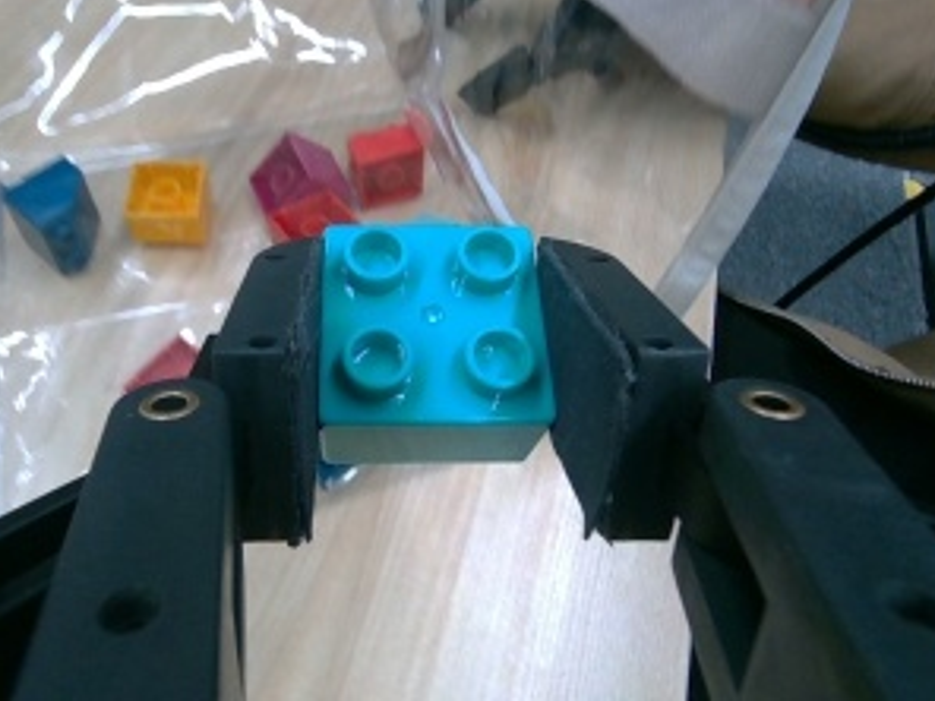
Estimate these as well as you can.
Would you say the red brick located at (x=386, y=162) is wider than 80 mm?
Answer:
no
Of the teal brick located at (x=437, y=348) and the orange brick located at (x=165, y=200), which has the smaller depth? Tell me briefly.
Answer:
The teal brick is the nearer one.
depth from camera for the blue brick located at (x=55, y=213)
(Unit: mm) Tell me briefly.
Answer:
The depth is 277 mm.
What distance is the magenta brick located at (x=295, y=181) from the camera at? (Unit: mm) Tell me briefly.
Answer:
Depth: 309 mm.
